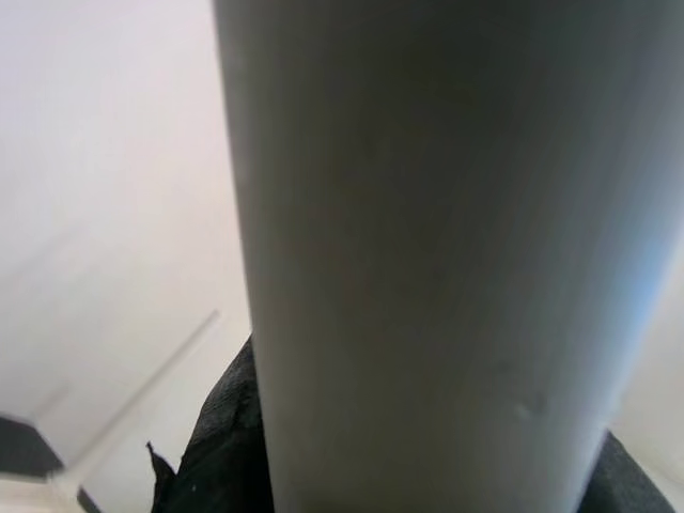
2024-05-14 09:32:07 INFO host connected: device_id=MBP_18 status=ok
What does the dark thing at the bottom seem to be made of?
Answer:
Black fabric or tape-like material
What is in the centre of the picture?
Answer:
A smooth grey cylinder-like object
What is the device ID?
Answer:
MBP_18
So how far is the spot at pixel <496, 83> from the point @ <449, 257>?
Answer:
Around 2.0 cm.
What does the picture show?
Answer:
A large, smooth grey object fills the middle of a close-up view, with dark material behind its lower end and a pale, blurry background.
Check whether the distance from the camera to the spot at pixel <345, 134> exceeds 2 cm. Answer yes or no.
Answer:
Yes.
